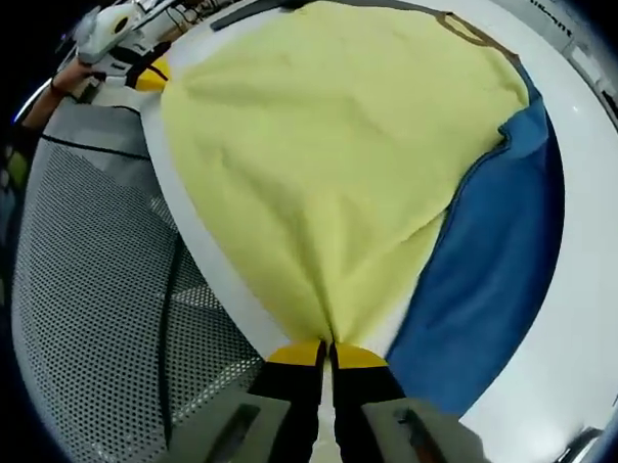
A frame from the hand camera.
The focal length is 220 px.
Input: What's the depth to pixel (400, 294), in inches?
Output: Approximately 4.3 in
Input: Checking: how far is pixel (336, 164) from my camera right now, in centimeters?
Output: Approximately 12.4 cm
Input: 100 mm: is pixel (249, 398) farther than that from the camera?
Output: No
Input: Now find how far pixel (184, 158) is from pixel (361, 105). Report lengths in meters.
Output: Approximately 0.149 m
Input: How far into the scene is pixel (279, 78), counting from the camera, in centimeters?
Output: Approximately 14.9 cm
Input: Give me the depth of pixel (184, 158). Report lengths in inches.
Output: Approximately 6.2 in
